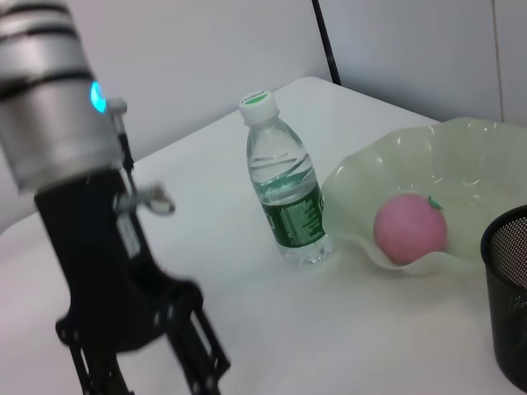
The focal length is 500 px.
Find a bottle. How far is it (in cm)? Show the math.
Pixel: (288, 193)
Edge pixels: (254, 189), (313, 167)
Size in pixels = sqrt((313 - 254)**2 + (189 - 167)**2) = 63 px
Physical size ~ 5.8 cm
Depth = focal length * physical size / size in pixels = 500 * 5.8 / 63 = 46.0 cm
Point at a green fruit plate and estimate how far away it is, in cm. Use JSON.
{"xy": [461, 152], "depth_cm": 51.9}
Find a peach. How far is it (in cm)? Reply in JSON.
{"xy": [410, 228], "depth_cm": 42.2}
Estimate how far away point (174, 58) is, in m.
0.812
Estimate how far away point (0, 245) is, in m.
0.758
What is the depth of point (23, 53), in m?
0.267
